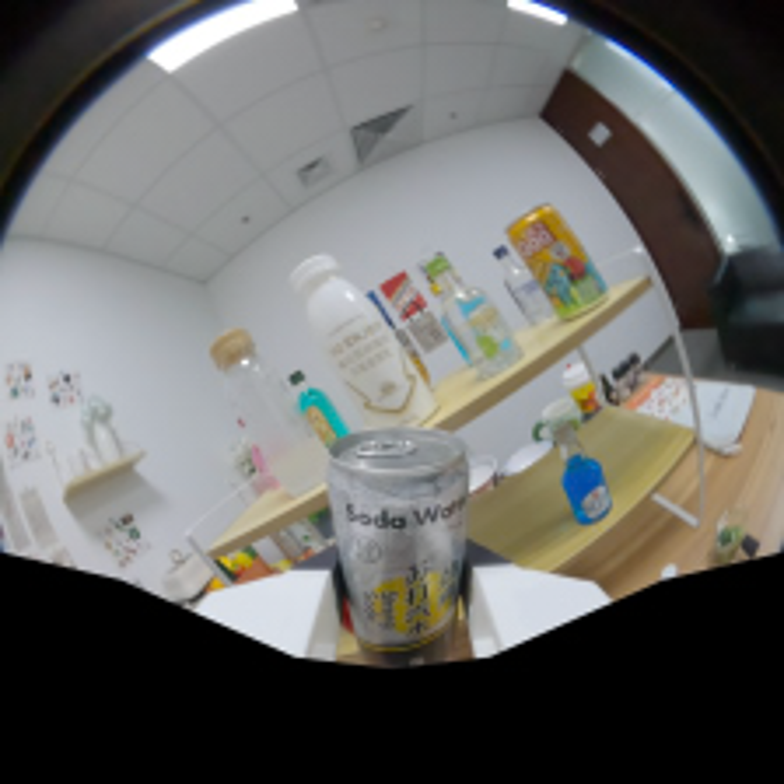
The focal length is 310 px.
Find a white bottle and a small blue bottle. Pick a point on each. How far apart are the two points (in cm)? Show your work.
White bottle: at (344, 341), depth ≈ 20.6 cm
Small blue bottle: at (582, 488), depth ≈ 21.1 cm
Gap in the image plane ≈ 22.4 cm
Depth gap = 21.1 - 20.6 = 0.5 cm
Total distance = sqrt(gap in the image plane^2 + depth gap^2) = sqrt(22.4^2 + 0.5^2) = 22.4 cm
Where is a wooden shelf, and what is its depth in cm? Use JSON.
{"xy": [519, 365], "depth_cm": 19.5}
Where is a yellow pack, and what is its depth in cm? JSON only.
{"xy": [547, 260], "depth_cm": 20.0}
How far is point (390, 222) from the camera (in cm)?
193.1
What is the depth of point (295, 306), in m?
2.03
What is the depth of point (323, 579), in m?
0.09
